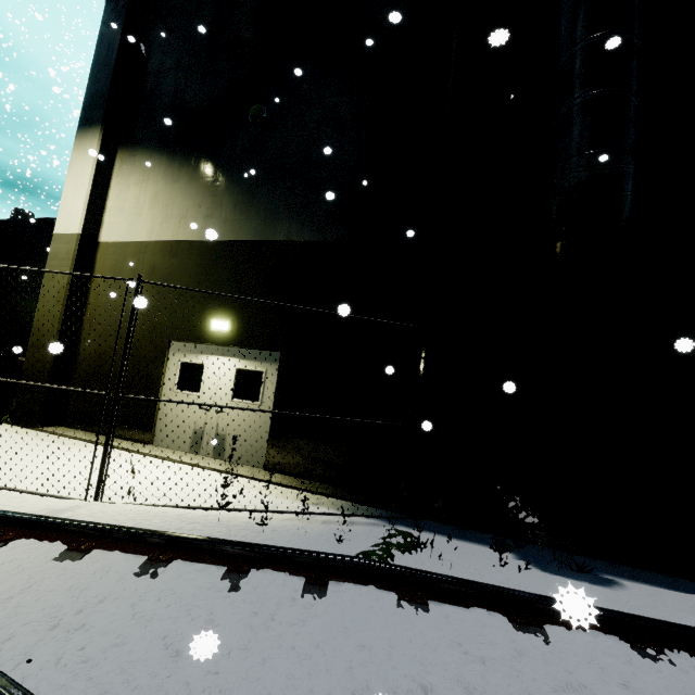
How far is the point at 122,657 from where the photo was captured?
207 cm

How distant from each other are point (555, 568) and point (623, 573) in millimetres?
1337

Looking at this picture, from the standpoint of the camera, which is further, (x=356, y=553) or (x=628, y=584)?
(x=628, y=584)

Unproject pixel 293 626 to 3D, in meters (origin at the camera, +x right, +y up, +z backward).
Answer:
(-0.39, -2.01, -2.50)

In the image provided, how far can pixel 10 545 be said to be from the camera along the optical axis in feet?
10.1

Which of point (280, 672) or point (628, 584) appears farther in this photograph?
point (628, 584)

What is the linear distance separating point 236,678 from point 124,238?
10.2 metres

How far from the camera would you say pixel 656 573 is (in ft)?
15.6

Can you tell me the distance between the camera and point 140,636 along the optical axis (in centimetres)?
223

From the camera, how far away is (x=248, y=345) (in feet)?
25.3

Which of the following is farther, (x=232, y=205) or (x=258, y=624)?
(x=232, y=205)

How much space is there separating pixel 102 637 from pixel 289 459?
16.1 feet

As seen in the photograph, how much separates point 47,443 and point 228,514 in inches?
223

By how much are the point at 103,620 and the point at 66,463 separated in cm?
531

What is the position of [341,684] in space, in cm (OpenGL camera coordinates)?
(-4, -199, -205)

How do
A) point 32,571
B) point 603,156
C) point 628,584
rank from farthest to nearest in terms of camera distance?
1. point 628,584
2. point 603,156
3. point 32,571

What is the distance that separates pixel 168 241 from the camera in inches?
345

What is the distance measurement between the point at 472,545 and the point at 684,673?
254cm

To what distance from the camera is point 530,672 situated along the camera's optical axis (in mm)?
2346

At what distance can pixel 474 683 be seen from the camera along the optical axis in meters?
2.18

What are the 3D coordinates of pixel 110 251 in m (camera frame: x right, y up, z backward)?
(-6.36, 2.58, -9.31)

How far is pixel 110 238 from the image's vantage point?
9383 mm

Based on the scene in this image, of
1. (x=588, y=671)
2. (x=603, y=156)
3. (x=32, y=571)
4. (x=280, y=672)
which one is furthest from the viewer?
(x=603, y=156)
